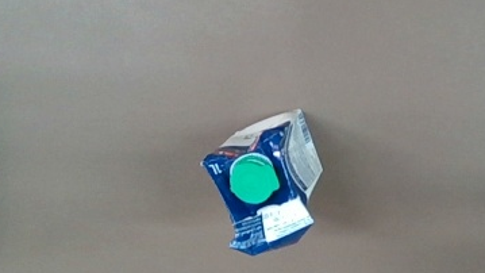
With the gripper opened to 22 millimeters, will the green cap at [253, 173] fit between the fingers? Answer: Nope.
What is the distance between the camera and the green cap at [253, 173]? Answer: 351 millimeters.
